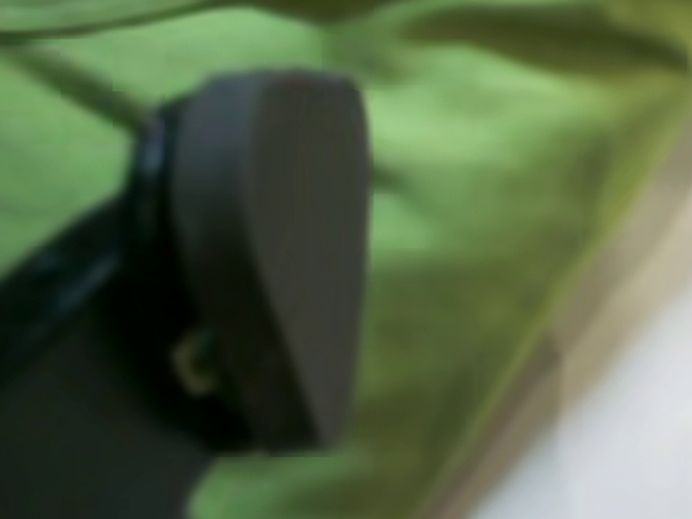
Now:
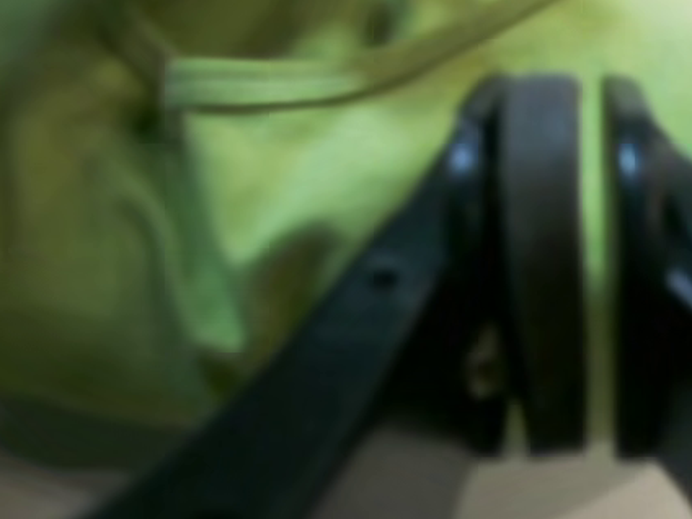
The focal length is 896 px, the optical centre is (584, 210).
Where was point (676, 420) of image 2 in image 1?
on the gripper
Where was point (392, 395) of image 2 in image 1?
on the gripper
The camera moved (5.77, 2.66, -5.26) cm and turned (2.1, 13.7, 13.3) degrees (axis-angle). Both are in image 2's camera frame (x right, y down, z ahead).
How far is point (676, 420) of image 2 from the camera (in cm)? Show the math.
Same point in image 1: it moves with the camera, so can't triangulate
Depth by eye: about 9.3 cm
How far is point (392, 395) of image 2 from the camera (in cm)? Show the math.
Same point in image 1: it moves with the camera, so can't triangulate
Depth by eye: about 7.2 cm
